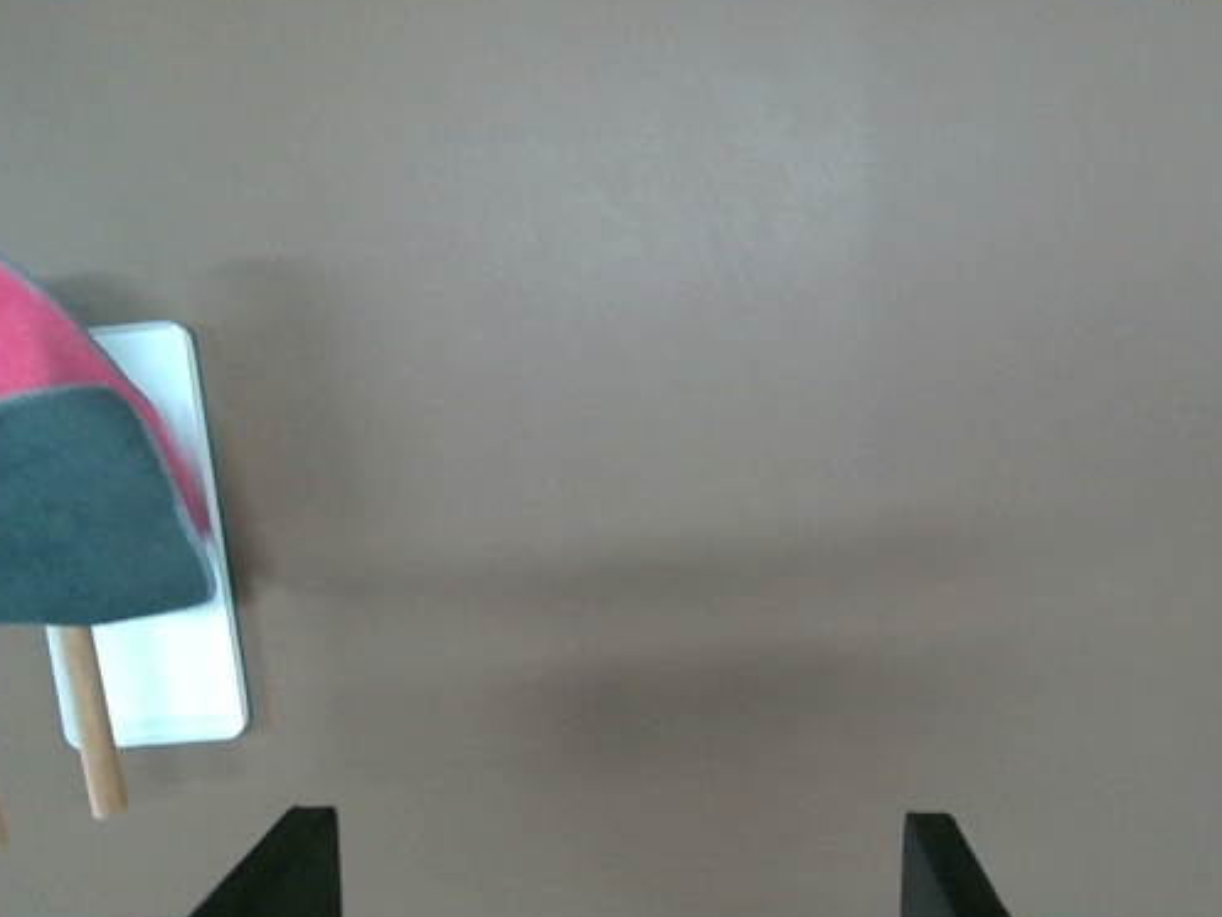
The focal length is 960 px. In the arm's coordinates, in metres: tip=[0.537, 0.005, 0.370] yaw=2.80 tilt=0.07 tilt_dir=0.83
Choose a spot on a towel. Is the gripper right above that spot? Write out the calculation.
Towel: pixel (16, 486)
Spot straight below the gripper: (687, 478)
Error right in the picture ≈ -0.296 m
Error up in the picture ≈ 0.022 m
Picture right, in the arm's axes = (cos(yaw), sin(yaw)) = (cos(2.80), sin(2.80)) = (-0.942, 0.335)
Picture up, in the arm's axes = (-sin(yaw), cos(yaw)) = (-0.335, -0.942)
Move = error right × picture right + error up × picture up = -0.296 × (-0.942, 0.335) + 0.022 × (-0.335, -0.942) = (0.271, -0.120) m
New position = tip + move = (0.537, 0.005) + (0.271, -0.120) = (0.808, -0.115) m
Length of the move = √(0.271² + (-0.120)²) = 0.296 m
Lined up (within 0.02 m)? 0.296 ≥ 0.02, so no
